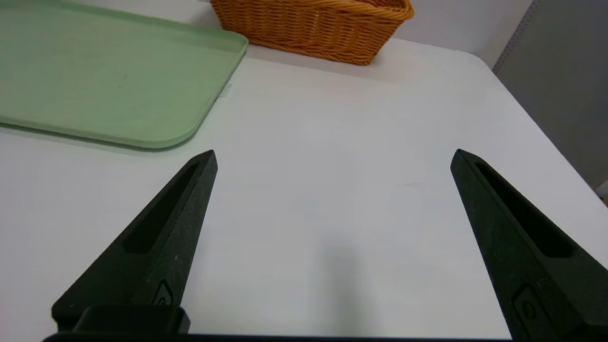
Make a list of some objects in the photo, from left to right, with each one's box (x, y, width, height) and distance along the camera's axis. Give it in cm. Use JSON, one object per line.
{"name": "green tray", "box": [0, 0, 248, 149], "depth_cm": 31.9}
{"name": "brown wicker basket", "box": [210, 0, 204, 65], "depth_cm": 40.6}

